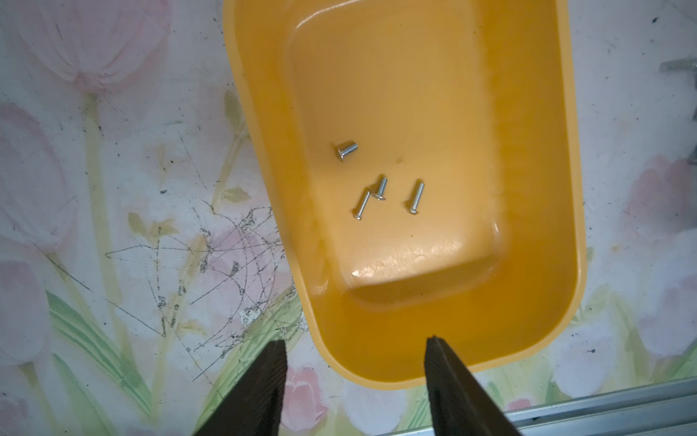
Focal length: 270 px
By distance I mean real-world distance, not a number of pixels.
Between the spot at pixel <650, 20> and the spot at pixel <449, 119>, the distance is 15.6 cm.
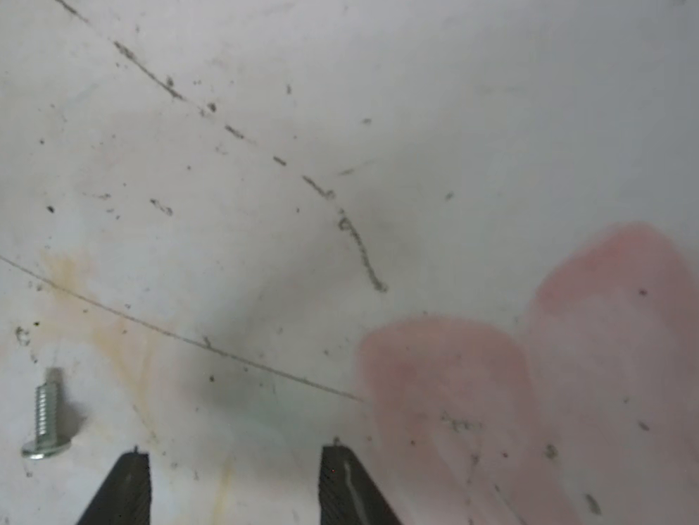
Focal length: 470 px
Between the spot at pixel <160, 244> and the spot at pixel <445, 470>, the distance is 8.2 cm.
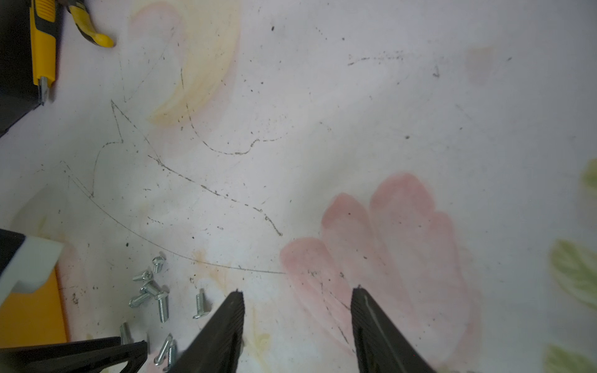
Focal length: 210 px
Between the spot at pixel <447, 21> and the spot at pixel <64, 290>, the distance is 44.3 cm.
